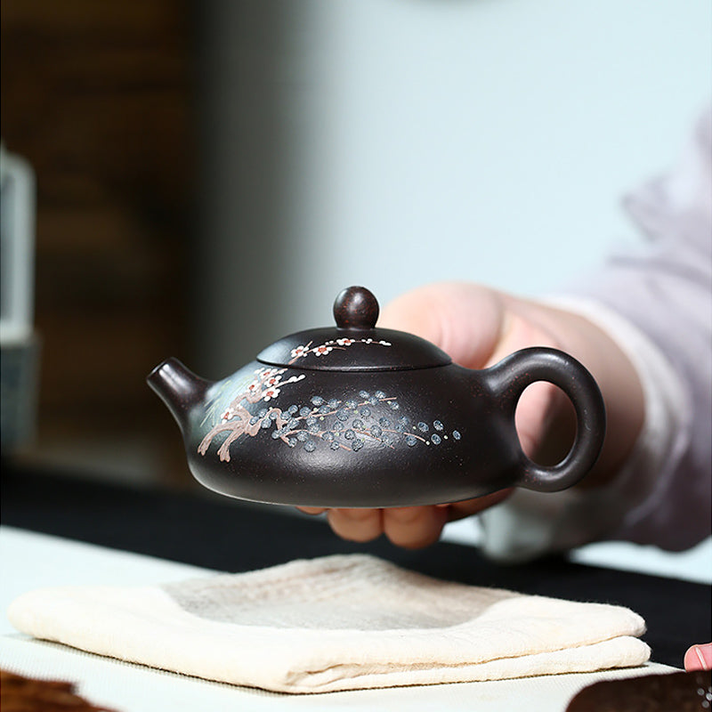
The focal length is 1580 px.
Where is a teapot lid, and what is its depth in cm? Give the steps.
Position in the image: (353, 342)
Opposite edges: (264, 349), (449, 358)
Size in pixels = sqrt((449 - 264)^2 + (358 - 349)^2) = 185 px
Physical size ≈ 6.1 cm
Distance from the camera = focal length * physical size / size in pixels = 1580 * 6.1 / 185 = 52.1 cm
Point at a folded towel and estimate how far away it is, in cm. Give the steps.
Position in the image: (337, 626)
Opposite edges: (8, 612), (644, 643)
Size in pixels = sqrt((644 - 8)^2 + (643 - 612)^2) = 637 px
Physical size ≈ 21.1 cm
Distance from the camera = focal length * physical size / size in pixels = 1580 * 21.1 / 637 = 52.3 cm
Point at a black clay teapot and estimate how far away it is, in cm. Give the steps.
Position in the image: (372, 418)
Opposite edges: (165, 404), (603, 422)
Size in pixels = sqrt((603 - 165)^2 + (422 - 404)^2) = 438 px
Physical size ≈ 14.1 cm
Distance from the camera = focal length * physical size / size in pixels = 1580 * 14.1 / 438 = 50.9 cm
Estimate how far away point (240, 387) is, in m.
0.521
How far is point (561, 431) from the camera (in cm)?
71.3
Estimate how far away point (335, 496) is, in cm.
49.1
